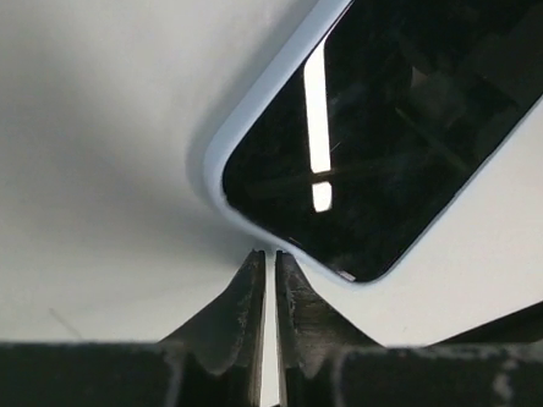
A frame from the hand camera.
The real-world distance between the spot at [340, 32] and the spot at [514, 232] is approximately 12.0 centimetres.
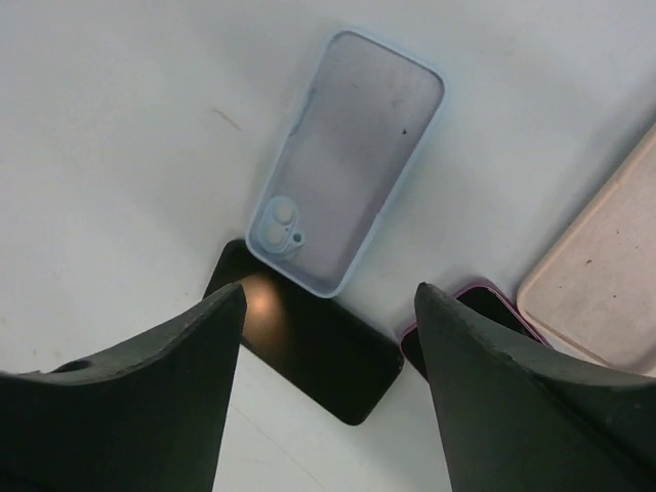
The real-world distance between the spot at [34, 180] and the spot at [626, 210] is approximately 46.0 centimetres.
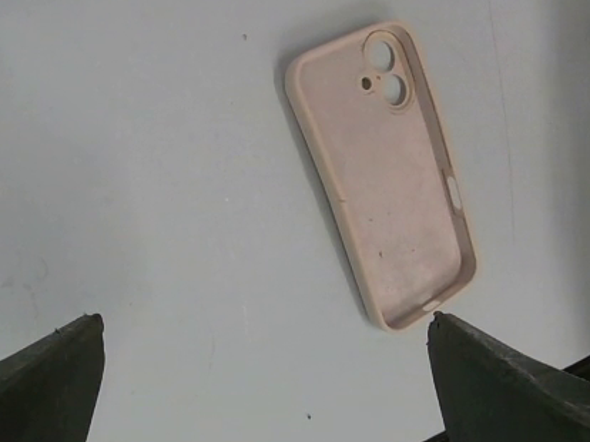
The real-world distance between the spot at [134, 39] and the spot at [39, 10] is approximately 3.7 centimetres.
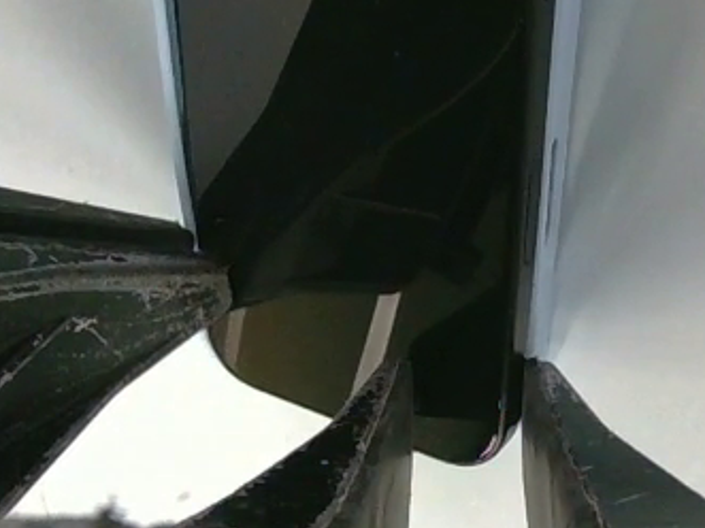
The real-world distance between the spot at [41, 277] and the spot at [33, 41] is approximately 8.0 centimetres.
